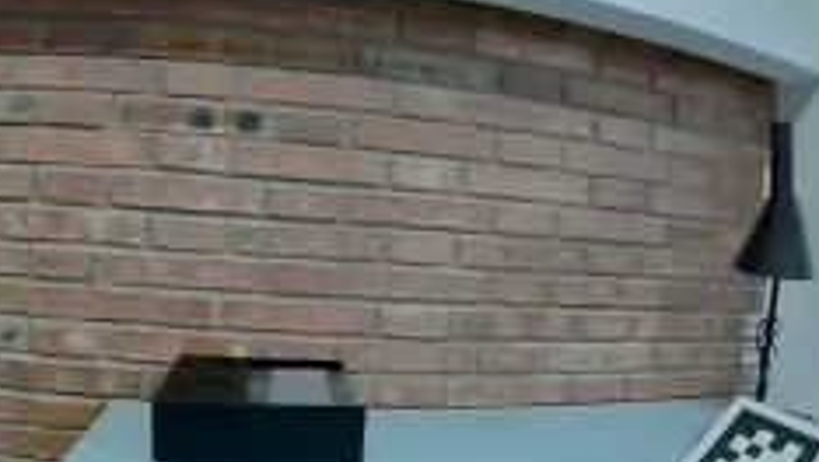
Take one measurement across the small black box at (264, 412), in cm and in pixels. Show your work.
True size: about 23.9 cm
Edges: (152, 408), (361, 417)
Size in pixels = sqrt((361 - 152)^2 + (417 - 408)^2) = 209 px
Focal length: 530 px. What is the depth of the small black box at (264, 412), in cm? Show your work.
Depth = focal length * true size / size in pixels = 530 * 23.9 / 209 = 60.6 cm
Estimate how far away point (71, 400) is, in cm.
73.4
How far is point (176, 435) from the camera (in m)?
0.562
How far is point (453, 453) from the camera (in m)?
0.665
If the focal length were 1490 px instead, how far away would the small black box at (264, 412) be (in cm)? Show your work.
Depth = focal length * true size / size in pixels = 1490 * 23.9 / 209 = 170.4 cm
